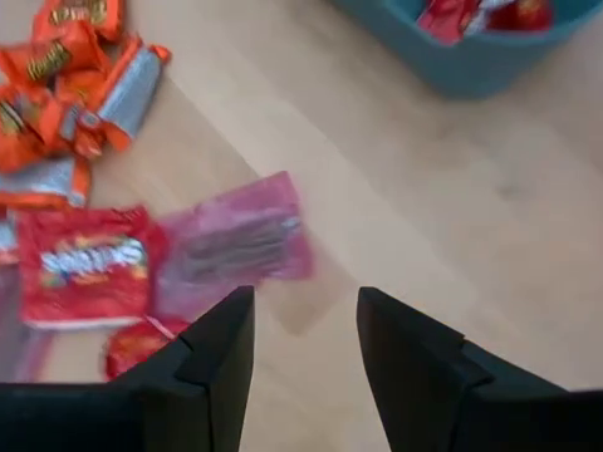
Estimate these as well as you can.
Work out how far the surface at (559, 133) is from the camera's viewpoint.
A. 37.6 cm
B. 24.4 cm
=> B.
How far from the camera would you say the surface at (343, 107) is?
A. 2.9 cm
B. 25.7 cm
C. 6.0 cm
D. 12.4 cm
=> B.
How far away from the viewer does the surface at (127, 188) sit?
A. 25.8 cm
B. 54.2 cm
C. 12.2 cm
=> A.
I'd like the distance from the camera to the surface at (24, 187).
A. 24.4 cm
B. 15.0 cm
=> A.
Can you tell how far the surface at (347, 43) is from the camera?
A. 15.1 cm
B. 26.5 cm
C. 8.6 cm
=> B.
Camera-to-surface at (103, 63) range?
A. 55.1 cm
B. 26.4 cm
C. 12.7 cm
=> B.
